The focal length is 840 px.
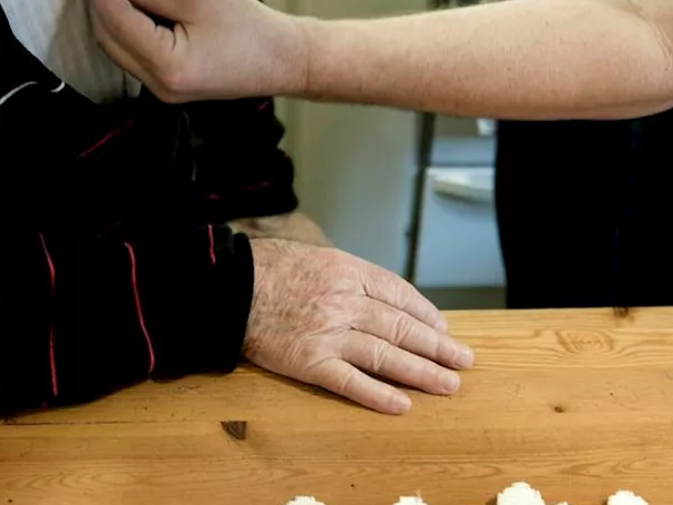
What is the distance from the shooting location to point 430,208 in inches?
67.0

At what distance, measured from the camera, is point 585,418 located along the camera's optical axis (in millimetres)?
642

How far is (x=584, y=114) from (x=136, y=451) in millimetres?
468

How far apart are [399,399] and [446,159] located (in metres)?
1.03

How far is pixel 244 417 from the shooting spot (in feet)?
2.07

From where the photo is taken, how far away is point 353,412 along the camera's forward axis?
2.11 feet

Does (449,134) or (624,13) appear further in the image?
(449,134)

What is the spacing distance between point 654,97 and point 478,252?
110cm

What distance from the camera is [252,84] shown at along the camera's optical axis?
70cm

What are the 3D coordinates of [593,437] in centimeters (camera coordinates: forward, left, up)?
(63, -19, -14)

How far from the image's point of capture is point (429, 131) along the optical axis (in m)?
1.58

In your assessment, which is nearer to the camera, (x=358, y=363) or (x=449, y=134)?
(x=358, y=363)

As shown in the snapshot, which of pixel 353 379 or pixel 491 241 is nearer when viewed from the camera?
pixel 353 379

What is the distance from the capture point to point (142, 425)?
62cm

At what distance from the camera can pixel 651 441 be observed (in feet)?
2.07

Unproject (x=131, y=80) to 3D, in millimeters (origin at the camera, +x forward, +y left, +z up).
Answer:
(788, 195, 164)

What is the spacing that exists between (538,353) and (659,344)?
104 millimetres

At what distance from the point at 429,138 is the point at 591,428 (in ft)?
3.32

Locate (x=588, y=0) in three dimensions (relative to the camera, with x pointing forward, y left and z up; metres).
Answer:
(0.70, -0.21, 0.21)

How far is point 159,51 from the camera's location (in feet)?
2.11
